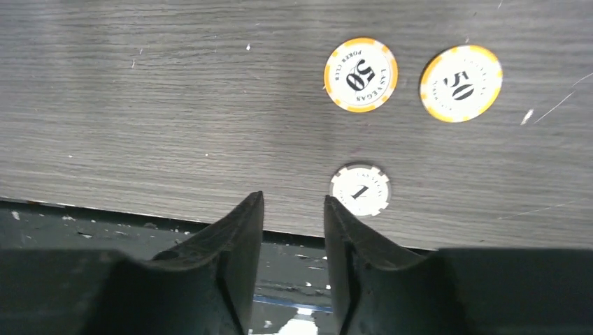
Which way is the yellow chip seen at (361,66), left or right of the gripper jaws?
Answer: right
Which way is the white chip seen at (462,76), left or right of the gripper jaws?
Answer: right
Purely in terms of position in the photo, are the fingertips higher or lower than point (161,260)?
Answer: higher
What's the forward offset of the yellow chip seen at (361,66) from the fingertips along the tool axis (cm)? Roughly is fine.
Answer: 7
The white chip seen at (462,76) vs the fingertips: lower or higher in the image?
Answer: higher
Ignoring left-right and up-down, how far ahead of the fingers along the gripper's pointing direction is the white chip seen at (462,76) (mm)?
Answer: 56
